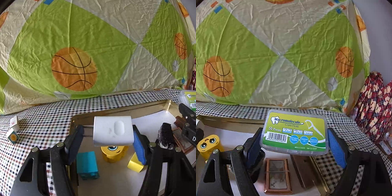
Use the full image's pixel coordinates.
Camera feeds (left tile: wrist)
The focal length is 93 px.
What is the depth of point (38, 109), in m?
0.309
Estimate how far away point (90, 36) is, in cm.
23.5
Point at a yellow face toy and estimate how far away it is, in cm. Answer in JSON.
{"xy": [113, 154], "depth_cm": 12.9}
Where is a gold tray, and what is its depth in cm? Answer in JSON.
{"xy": [118, 109], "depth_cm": 21.8}
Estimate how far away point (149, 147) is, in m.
0.071
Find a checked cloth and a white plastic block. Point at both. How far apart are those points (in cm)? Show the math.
Checked cloth: at (38, 120), depth ~ 25.4 cm
White plastic block: at (113, 130), depth ~ 10.3 cm
Offset across the image ~ 24.6 cm
Depth offset = 25.4 - 10.3 = 15.1 cm
Straight-line distance = sqrt(offset across the image**2 + depth offset**2) = sqrt(24.6**2 + 15.1**2) = 28.9 cm
